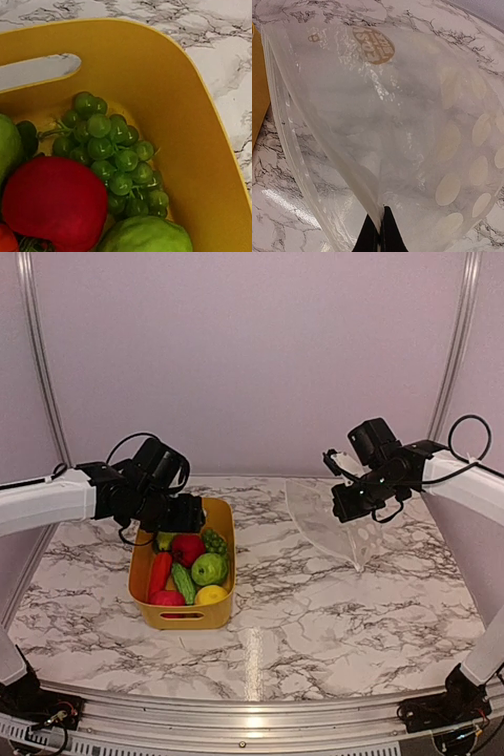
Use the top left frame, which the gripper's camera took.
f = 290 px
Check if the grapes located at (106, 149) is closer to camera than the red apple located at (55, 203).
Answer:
no
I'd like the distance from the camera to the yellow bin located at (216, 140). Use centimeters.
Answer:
17.3 centimeters
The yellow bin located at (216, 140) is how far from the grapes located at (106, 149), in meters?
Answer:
0.087 meters
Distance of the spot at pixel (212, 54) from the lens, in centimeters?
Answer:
33.1 centimeters
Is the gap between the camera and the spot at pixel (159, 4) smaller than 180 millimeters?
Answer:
no
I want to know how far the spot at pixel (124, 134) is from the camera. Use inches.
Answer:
9.0 inches
